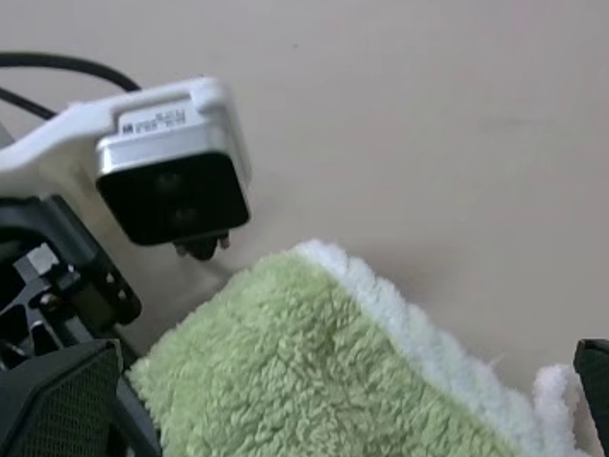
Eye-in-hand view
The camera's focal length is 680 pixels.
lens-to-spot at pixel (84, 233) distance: 179 millimeters.
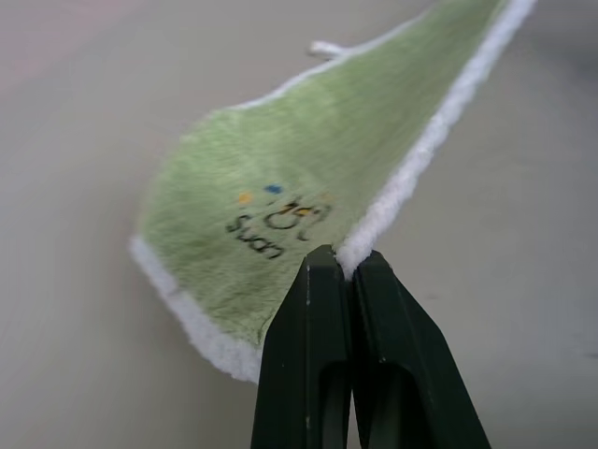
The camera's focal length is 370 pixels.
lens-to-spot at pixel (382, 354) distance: 60 millimeters.
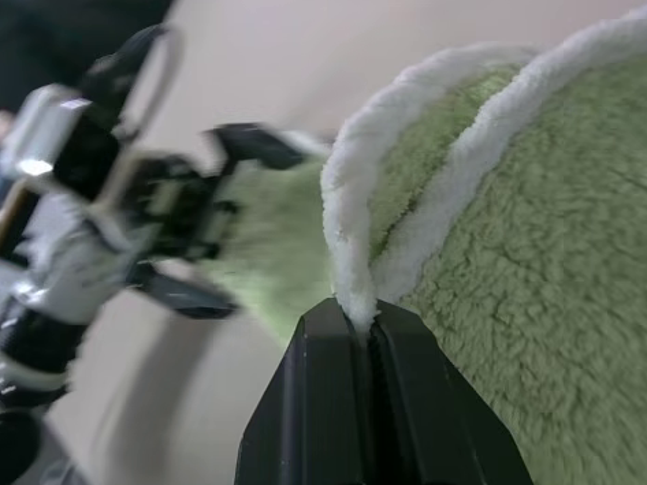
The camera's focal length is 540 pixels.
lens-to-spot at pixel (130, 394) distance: 371 millimeters.
